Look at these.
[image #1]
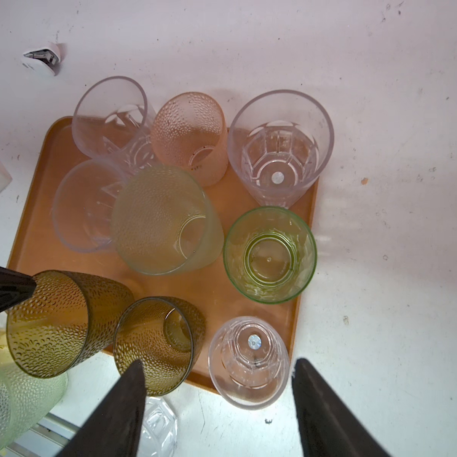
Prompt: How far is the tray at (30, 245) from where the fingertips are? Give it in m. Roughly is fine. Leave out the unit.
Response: 0.37

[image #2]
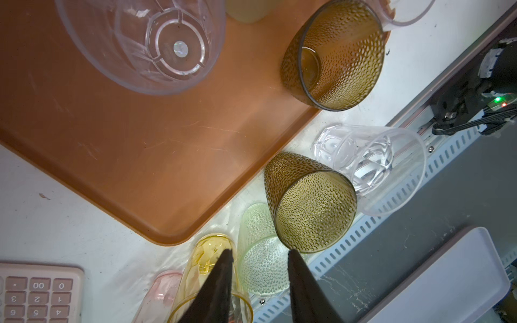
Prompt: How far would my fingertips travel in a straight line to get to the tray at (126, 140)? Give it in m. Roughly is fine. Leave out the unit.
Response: 0.19

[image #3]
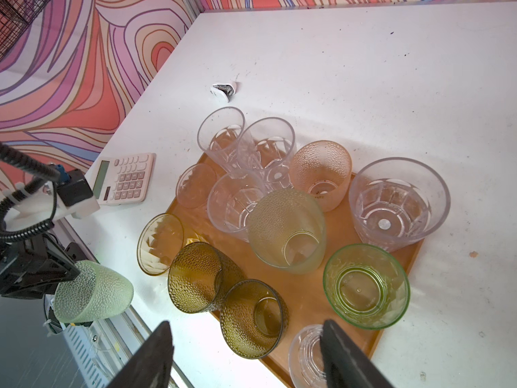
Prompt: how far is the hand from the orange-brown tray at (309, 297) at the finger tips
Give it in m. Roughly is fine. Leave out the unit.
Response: 0.24

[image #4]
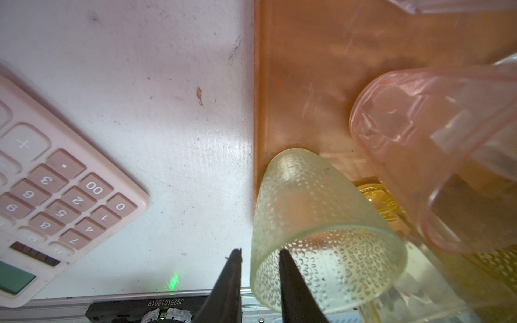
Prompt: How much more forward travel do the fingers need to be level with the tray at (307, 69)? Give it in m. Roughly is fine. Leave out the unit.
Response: 0.06

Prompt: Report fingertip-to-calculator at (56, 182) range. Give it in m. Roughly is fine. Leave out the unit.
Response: 0.15

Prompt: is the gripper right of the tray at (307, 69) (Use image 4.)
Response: no

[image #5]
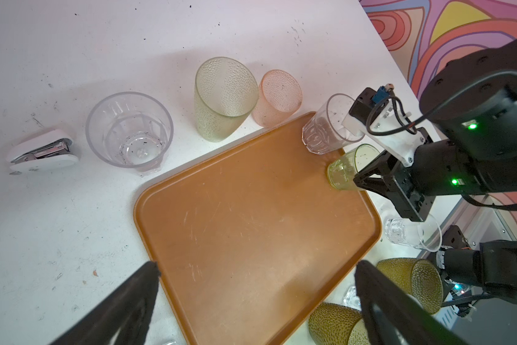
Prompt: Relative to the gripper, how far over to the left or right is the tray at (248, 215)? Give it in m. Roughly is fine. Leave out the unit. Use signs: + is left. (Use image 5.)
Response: 0.01

